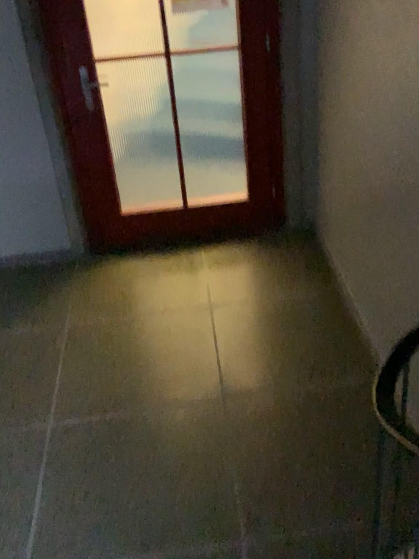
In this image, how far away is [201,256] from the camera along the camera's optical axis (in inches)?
152

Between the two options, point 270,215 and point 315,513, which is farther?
point 270,215

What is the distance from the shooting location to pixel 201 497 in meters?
2.47

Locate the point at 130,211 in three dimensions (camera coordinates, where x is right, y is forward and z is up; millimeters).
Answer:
(-454, 3899, 393)

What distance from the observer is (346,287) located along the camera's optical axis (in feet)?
10.8

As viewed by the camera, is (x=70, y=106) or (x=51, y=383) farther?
(x=70, y=106)

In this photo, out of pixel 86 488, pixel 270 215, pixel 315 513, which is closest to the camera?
pixel 315 513

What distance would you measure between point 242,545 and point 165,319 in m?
1.32

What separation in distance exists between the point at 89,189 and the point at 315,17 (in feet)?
5.05

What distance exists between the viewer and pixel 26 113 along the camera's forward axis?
349 cm

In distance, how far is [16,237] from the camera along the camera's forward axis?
388cm

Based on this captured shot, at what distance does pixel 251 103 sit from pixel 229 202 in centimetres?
61

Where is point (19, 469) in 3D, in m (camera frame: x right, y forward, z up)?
(-0.73, 2.66, -0.72)

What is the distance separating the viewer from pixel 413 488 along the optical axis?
2195 millimetres

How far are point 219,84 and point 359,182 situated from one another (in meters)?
1.11

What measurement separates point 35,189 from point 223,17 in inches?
54.2

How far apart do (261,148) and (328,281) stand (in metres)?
0.85

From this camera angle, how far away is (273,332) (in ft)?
10.5

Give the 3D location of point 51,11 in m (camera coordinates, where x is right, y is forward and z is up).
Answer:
(-0.78, 3.27, 1.32)

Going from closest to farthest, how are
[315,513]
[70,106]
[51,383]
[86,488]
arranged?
1. [315,513]
2. [86,488]
3. [51,383]
4. [70,106]

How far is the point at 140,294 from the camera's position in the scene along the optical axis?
11.8ft

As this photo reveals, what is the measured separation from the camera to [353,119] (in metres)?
2.81
